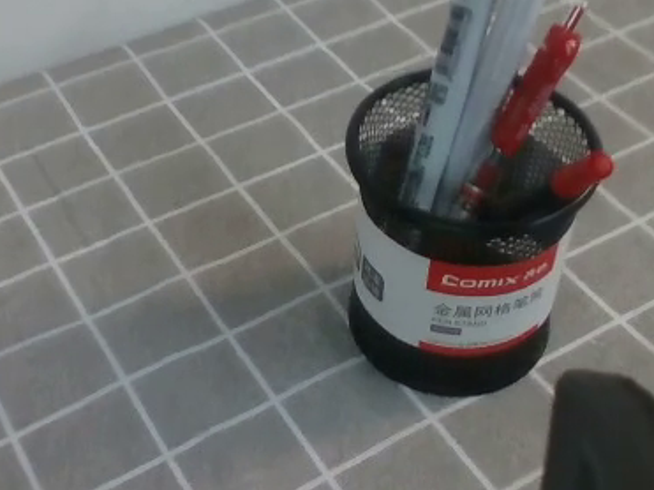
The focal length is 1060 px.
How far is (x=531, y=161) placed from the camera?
376 millimetres

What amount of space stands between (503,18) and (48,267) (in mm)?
244

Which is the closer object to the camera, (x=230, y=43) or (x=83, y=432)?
(x=83, y=432)

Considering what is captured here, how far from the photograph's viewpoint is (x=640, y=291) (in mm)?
469

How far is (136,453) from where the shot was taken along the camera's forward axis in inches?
16.19

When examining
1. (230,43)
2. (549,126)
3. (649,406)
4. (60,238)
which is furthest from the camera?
(230,43)

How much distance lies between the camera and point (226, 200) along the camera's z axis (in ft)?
1.682

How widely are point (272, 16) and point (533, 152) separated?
0.282 meters

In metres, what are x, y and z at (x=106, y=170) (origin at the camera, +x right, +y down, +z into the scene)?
(-0.111, -0.038, 0.529)

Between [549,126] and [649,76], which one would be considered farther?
[649,76]

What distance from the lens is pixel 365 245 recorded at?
0.404 metres

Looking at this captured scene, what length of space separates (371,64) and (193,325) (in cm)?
20.3

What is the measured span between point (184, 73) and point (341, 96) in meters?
0.089

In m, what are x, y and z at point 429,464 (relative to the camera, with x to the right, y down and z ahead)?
(0.038, 0.082, 0.407)

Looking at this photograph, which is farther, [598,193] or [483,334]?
[598,193]

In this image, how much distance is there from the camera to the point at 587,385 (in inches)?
4.30

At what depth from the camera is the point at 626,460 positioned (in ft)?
0.294

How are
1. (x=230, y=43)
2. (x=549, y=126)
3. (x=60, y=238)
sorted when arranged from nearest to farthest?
1. (x=549, y=126)
2. (x=60, y=238)
3. (x=230, y=43)

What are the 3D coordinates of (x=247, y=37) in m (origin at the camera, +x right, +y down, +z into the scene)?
(-0.045, -0.119, 0.606)

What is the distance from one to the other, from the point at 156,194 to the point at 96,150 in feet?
0.157

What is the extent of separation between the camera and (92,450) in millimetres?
413

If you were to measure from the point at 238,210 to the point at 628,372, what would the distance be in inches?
7.39

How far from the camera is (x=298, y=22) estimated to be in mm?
617
